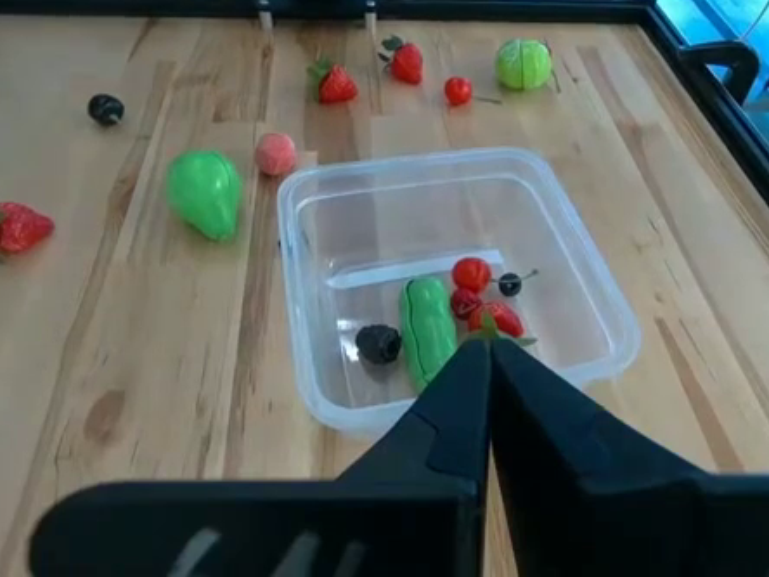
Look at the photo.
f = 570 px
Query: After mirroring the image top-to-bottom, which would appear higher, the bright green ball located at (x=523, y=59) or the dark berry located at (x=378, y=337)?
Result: the dark berry
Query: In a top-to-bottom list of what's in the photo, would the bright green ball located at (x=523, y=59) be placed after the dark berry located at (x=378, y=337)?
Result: no
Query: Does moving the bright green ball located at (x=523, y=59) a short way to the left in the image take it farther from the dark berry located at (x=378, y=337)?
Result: no
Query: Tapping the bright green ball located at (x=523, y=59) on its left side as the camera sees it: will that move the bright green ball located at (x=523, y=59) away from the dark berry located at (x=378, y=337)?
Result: yes
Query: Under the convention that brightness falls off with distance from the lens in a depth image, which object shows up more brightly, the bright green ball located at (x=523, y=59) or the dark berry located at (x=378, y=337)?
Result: the dark berry
